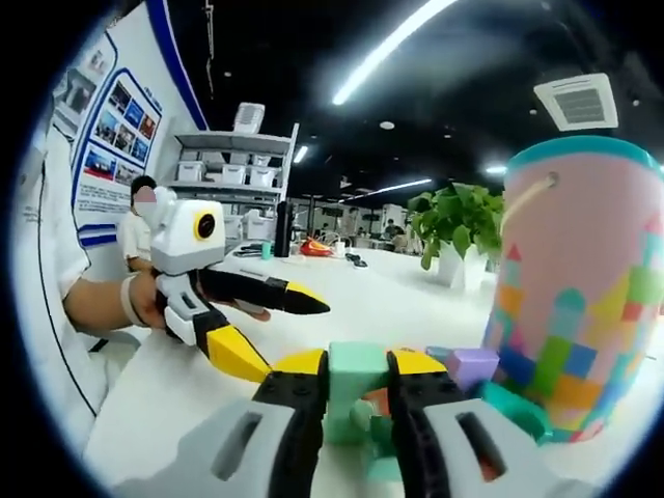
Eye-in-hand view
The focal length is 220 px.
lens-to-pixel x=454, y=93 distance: 6.1 feet.
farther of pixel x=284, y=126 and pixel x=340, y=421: Pixel x=284, y=126.
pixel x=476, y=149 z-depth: 10.0 feet.
